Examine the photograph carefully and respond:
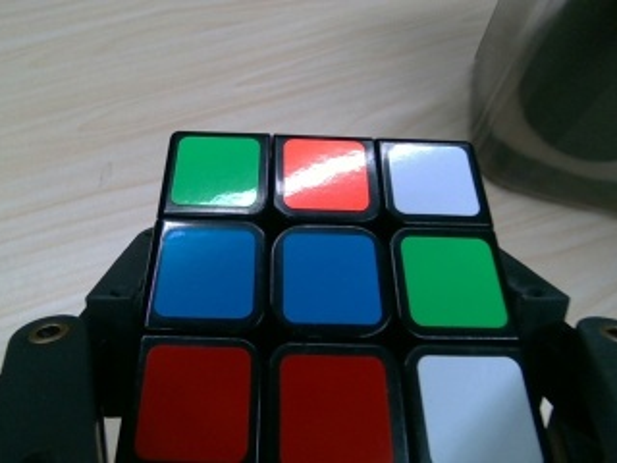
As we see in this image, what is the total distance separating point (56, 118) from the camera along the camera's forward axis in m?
0.238

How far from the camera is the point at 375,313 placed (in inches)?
2.78

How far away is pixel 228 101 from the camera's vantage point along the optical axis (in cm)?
25.7

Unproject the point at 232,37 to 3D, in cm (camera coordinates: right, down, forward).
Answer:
(-5.4, -13.6, 28.9)

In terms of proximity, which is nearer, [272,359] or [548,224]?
[272,359]

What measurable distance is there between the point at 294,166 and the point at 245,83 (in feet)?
0.669

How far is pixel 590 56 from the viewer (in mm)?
171

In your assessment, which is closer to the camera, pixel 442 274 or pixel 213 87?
pixel 442 274

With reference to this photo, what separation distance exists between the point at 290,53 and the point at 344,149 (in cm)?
22.6

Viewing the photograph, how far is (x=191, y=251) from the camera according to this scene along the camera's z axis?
0.073 m

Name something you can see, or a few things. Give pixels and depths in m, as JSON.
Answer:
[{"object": "cube", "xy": [324, 290], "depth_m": 0.072}]

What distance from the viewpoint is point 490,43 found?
0.258 meters

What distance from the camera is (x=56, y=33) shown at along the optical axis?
0.277 meters

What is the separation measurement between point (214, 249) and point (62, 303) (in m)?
0.149

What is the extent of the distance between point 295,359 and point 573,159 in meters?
0.199

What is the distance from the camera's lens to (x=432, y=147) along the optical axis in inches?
3.50

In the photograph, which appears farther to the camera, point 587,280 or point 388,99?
point 388,99

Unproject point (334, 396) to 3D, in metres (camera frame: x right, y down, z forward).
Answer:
(0.004, 0.025, 0.063)
